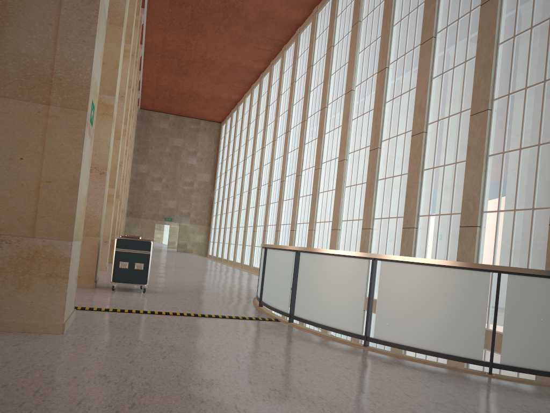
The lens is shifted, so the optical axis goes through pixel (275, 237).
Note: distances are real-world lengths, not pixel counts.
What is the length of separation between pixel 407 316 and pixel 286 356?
94.9 inches

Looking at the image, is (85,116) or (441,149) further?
(441,149)

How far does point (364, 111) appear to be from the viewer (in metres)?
22.5

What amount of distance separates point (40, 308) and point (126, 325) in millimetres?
1673

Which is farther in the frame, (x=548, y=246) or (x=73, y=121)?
(x=548, y=246)

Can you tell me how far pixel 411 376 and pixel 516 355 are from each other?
1869 mm

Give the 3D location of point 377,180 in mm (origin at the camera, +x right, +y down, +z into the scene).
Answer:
(4418, -2457, 20414)

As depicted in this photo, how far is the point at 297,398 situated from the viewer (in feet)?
17.7

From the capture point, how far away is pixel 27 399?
4509 millimetres

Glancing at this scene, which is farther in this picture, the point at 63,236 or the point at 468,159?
the point at 468,159

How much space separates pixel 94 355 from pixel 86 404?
1.92 m

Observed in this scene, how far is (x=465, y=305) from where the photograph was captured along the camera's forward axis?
25.8ft

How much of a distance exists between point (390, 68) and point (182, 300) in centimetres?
1390

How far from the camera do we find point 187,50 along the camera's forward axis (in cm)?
3967

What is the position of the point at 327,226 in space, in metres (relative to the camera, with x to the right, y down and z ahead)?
(2.80, -0.61, 25.18)

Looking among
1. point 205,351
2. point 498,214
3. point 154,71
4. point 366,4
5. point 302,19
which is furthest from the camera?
point 154,71

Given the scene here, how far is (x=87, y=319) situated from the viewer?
883cm

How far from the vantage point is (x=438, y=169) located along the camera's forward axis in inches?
648

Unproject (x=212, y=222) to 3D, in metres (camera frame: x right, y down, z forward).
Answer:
(-8.08, -1.91, 61.41)

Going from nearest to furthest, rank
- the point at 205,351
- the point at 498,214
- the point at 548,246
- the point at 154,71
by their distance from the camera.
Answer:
1. the point at 205,351
2. the point at 548,246
3. the point at 498,214
4. the point at 154,71

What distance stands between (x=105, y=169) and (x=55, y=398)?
1024cm

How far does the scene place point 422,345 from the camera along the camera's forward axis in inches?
323

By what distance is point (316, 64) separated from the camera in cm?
2952
